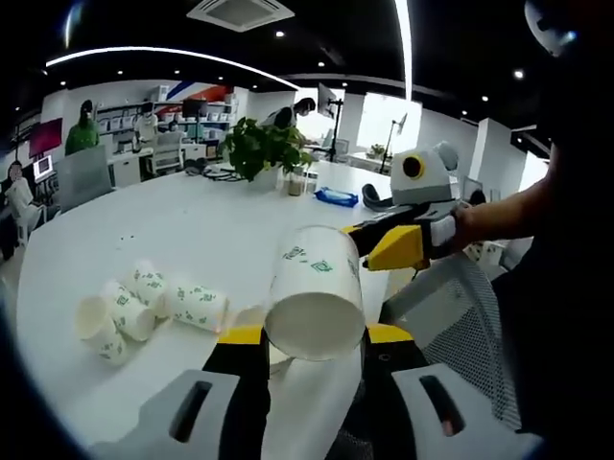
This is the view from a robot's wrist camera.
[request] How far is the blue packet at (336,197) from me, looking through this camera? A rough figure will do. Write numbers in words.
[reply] eighty centimetres
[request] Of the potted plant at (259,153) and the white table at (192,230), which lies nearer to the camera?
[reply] the white table
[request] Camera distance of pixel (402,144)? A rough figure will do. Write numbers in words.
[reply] four hundred sixty-nine centimetres
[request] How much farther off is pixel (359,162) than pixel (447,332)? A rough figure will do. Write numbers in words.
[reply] three hundred twenty-four centimetres
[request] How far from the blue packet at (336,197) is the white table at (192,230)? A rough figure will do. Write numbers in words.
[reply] fifty-four centimetres
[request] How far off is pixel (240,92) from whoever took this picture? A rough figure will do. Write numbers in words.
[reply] five hundred twenty-five centimetres
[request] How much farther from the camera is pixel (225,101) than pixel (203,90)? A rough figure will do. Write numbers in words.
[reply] sixty-nine centimetres
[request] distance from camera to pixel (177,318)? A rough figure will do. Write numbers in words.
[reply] twenty-one centimetres
